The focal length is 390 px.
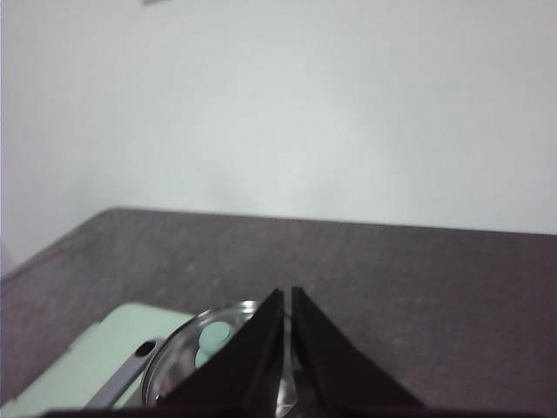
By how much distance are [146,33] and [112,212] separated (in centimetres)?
50.1

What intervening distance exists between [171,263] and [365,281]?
0.393 metres

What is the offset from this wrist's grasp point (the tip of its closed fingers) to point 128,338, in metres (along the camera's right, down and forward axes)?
(-0.198, 0.134, 0.372)

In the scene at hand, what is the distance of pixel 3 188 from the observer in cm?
131.8

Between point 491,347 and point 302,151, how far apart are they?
0.459 metres

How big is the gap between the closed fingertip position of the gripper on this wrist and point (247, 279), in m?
0.593

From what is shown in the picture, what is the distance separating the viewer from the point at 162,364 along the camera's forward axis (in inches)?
15.04

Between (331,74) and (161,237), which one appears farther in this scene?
(161,237)

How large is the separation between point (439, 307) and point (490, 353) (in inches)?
3.62

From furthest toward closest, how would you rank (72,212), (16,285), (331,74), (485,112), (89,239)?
(72,212), (89,239), (16,285), (331,74), (485,112)

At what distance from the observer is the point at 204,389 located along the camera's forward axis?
0.071 meters

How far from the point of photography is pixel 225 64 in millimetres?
745

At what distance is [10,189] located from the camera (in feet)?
4.280

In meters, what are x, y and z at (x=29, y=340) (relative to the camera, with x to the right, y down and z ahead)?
(-0.430, 0.222, 0.660)

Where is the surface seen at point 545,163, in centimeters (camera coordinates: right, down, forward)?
(39.7, -6.8, 60.3)

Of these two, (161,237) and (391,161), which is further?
(161,237)

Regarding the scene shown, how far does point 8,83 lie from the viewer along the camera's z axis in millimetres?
1016

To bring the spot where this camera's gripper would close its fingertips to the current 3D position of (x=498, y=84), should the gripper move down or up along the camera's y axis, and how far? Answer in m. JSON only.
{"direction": "up", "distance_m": 0.211}

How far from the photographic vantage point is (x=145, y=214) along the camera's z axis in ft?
3.368

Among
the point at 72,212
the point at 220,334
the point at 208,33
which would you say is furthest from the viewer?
the point at 72,212

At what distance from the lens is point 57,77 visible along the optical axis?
93.3cm

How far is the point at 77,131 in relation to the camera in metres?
1.003

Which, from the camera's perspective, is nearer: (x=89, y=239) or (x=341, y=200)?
(x=341, y=200)

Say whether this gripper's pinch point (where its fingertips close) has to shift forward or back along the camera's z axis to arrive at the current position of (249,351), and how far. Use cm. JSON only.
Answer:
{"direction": "back", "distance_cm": 4.0}

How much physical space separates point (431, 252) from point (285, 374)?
0.387m

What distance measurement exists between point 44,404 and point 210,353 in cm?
23.7

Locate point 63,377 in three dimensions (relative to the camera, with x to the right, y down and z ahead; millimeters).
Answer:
(-258, 198, 458)
